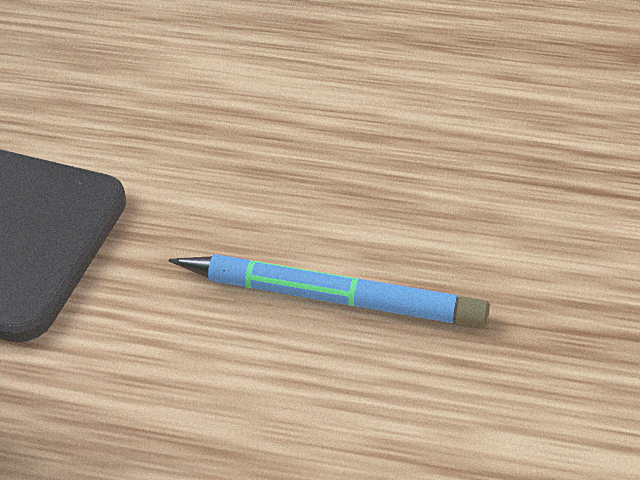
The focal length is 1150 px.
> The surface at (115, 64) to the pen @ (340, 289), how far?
about 0.16m
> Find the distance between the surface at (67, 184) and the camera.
about 0.41m
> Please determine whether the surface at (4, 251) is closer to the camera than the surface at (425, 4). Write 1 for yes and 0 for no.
1
